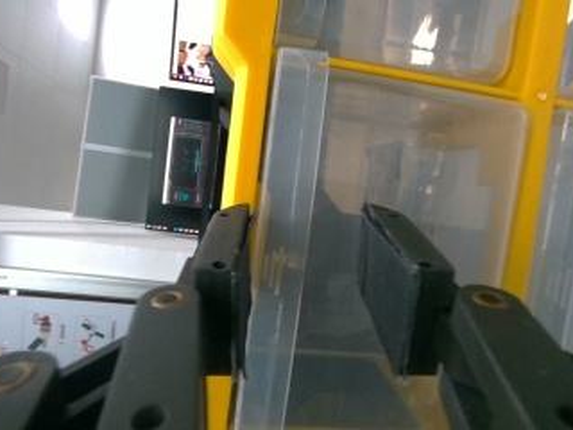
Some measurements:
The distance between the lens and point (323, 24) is 0.12 m.
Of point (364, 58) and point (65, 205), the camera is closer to point (364, 58).
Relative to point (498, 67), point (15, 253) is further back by 1.00 m.
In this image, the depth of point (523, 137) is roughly 0.13 m.
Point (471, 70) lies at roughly 0.13 m from the camera.
